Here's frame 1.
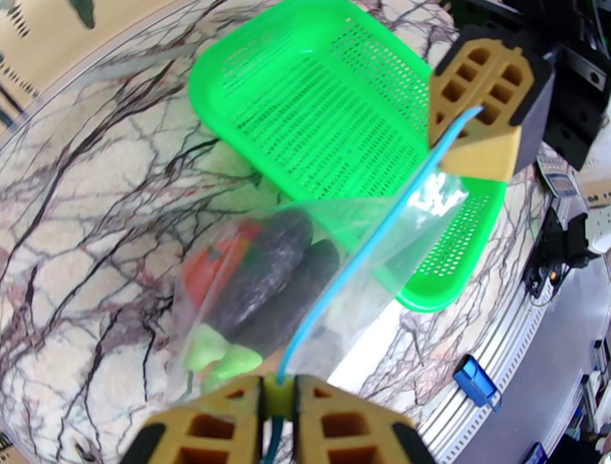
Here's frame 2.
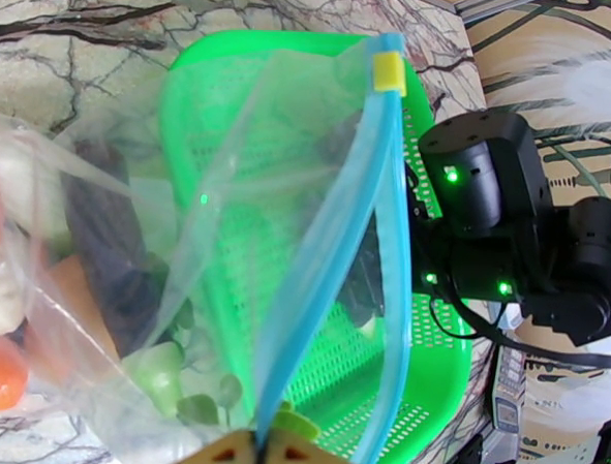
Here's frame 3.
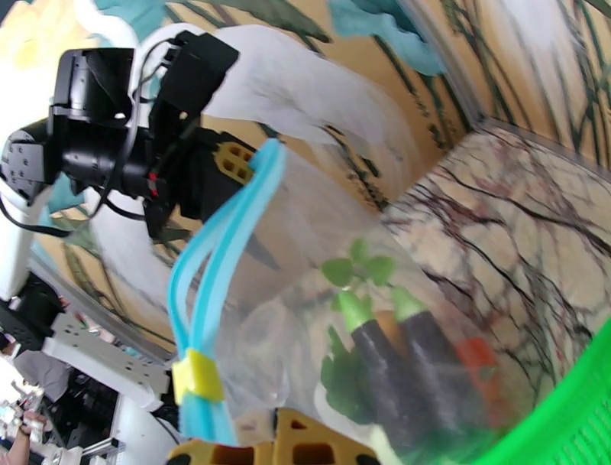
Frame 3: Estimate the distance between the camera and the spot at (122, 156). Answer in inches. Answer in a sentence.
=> Relative to the camera, the spot at (122, 156) sits at a depth of 8 inches.
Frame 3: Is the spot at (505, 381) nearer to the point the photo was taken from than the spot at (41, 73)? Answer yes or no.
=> Yes
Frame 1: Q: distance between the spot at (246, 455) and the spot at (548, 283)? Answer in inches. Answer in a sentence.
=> A string stretched from the spot at (246, 455) to the spot at (548, 283) would measure 28 inches.
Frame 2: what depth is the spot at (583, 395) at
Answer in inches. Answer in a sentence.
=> Seen from the camera, the spot at (583, 395) lies at a depth of 26 inches.
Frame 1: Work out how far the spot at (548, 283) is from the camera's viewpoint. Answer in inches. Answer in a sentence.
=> Seen from the camera, the spot at (548, 283) lies at a depth of 21 inches.
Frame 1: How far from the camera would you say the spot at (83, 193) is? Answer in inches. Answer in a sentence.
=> The distance between the lens and the spot at (83, 193) is 14 inches.
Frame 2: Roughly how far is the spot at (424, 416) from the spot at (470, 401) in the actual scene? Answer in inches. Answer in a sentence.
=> The straight-line distance between the spot at (424, 416) and the spot at (470, 401) is 11 inches.
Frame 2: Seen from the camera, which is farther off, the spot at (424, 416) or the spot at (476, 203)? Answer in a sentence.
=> Of the spot at (424, 416) and the spot at (476, 203), the one with the larger depth is the spot at (424, 416).
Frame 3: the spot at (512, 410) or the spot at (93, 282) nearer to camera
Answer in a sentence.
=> Comparing how far the spot at (512, 410) and the spot at (93, 282) are from the camera, the nearer is the spot at (512, 410).
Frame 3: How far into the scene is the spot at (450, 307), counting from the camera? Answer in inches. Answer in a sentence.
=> The camera sees the spot at (450, 307) at a depth of 14 inches.
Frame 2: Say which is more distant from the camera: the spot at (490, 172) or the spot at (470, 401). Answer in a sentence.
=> Given the spot at (490, 172) and the spot at (470, 401), the farther one from the lens is the spot at (470, 401).
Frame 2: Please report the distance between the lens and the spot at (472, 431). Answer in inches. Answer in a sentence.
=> Seen from the camera, the spot at (472, 431) lies at a depth of 25 inches.
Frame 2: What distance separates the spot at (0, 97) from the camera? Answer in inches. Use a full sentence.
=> The distance from the camera to the spot at (0, 97) comes out to 10 inches.
